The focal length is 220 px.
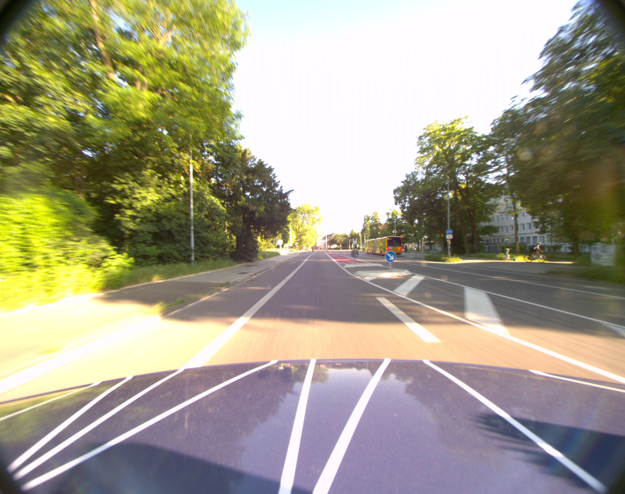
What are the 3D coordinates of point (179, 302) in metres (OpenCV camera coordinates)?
(-4.16, 1.65, 6.78)

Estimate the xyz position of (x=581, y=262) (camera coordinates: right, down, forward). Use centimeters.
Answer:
(1841, 90, 1507)

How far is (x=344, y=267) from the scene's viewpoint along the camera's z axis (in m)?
16.6

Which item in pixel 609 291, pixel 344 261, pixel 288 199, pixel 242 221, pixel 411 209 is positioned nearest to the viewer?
pixel 609 291

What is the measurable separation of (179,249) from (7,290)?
23.3ft

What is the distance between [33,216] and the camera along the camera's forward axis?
688cm

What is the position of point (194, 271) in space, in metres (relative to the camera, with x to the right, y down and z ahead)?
(-7.09, 1.29, 13.02)

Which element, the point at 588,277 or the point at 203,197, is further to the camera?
the point at 203,197

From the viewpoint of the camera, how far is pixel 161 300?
704cm

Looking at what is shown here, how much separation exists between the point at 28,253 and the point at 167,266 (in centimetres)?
539

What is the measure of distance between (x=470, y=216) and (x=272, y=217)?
84.6 feet

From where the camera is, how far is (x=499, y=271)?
1457 centimetres

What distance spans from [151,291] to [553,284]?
16.2 metres

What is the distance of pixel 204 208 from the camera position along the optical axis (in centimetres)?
1454

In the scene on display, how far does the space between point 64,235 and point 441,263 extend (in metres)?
25.5

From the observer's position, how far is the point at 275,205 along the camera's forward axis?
1959 cm

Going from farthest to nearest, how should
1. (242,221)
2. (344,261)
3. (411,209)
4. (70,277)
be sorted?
(411,209)
(344,261)
(242,221)
(70,277)

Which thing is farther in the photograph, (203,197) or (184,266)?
(203,197)

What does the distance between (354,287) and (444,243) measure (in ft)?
90.4

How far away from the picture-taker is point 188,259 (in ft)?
44.2

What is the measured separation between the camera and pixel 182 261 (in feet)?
43.9

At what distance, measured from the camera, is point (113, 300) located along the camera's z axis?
6.93m
